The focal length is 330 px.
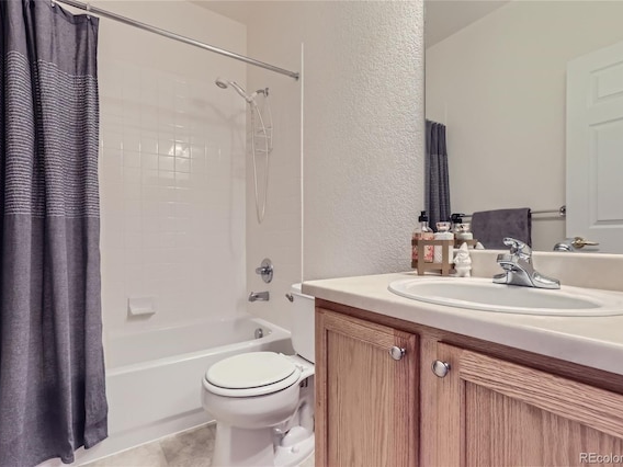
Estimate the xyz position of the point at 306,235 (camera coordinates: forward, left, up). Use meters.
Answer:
(1.78, 0.03, -0.01)

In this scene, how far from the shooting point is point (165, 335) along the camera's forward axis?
6.49 ft

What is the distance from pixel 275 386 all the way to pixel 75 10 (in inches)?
85.0

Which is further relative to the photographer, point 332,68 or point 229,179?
point 229,179

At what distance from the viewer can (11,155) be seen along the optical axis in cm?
119

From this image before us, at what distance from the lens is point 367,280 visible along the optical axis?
3.41 feet

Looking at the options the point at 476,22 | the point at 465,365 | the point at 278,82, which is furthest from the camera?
the point at 278,82

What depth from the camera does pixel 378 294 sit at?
0.77 metres

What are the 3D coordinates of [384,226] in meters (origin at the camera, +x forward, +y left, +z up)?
(1.35, -0.29, 0.03)

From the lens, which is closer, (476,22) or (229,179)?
(476,22)

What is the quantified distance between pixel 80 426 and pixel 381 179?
1.61m

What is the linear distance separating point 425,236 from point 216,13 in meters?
2.13

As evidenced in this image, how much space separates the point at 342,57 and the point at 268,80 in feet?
2.46

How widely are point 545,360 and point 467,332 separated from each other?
0.11m

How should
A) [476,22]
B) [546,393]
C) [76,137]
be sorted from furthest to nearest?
[76,137]
[476,22]
[546,393]

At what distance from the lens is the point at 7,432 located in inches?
44.4

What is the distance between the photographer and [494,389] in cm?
52

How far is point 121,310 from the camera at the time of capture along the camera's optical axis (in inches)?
74.1

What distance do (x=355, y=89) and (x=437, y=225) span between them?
2.32 feet

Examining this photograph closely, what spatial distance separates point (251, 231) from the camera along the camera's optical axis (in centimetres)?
232

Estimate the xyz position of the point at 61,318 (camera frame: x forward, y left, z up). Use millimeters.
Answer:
(1260, 981, -334)

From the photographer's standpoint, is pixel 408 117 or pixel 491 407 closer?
pixel 491 407

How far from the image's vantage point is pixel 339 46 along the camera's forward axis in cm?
155
